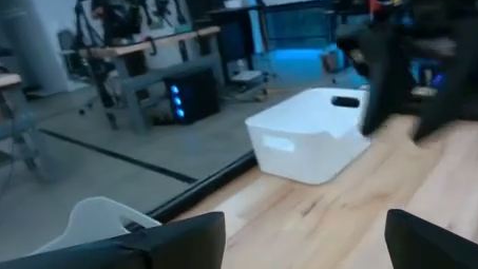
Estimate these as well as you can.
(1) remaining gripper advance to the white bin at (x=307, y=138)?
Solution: 33.4 cm
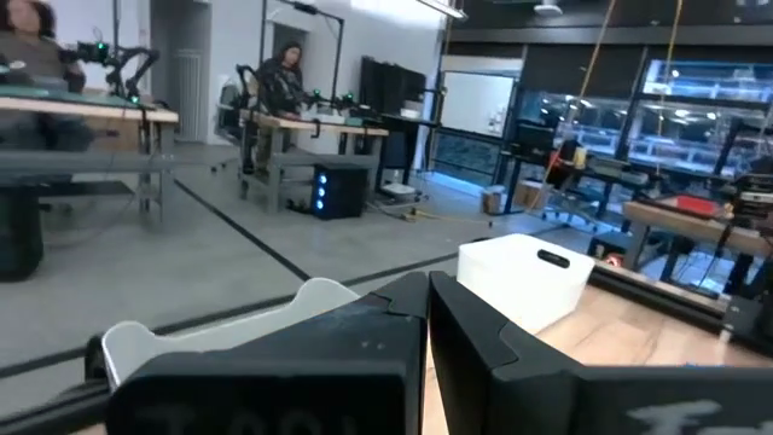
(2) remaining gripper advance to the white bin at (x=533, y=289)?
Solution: 32.9 cm
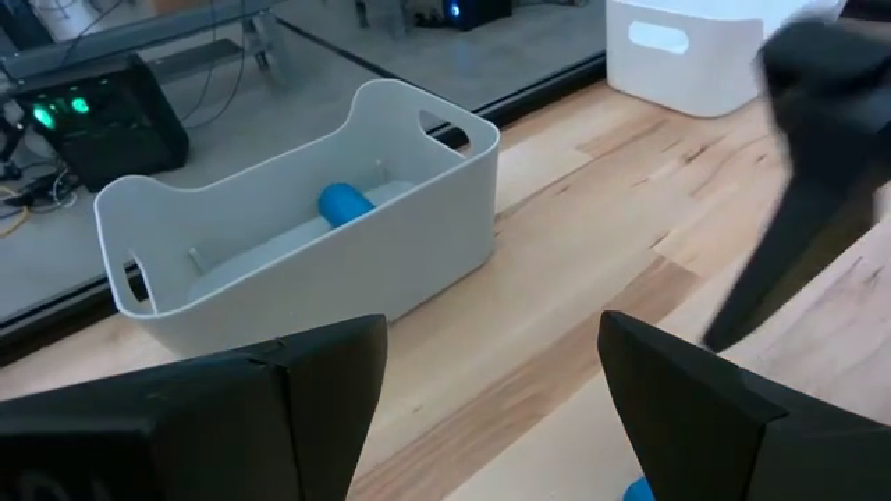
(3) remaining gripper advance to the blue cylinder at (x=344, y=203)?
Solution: 21.1 cm
